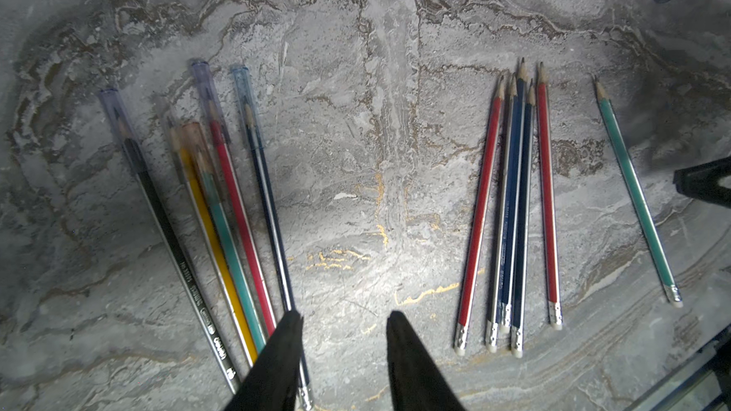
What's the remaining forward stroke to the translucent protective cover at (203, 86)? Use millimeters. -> 106 millimeters.
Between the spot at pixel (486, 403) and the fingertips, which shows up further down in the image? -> The spot at pixel (486, 403).
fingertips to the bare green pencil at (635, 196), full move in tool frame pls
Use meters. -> 0.228 meters to the right, 0.027 meters down, 0.125 meters forward.
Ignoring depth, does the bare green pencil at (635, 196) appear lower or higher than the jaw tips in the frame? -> Higher.
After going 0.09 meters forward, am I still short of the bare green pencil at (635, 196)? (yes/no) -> Yes.
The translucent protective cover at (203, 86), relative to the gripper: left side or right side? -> Left.
